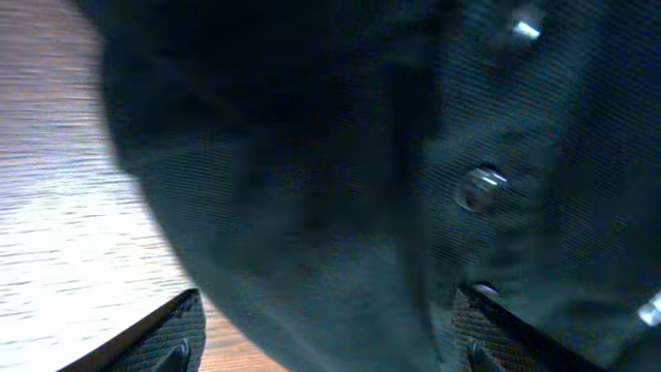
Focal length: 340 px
Prompt: Bucketing x into two bins where bin 0 is the right half, which does the small round button at column 482, row 182 fall in, column 1 or column 0?
Response: column 0

Prompt: To separate the small round button at column 482, row 182 from the gripper, is it good advice to move the small round button at column 482, row 182 toward the camera image's right?
Response: yes

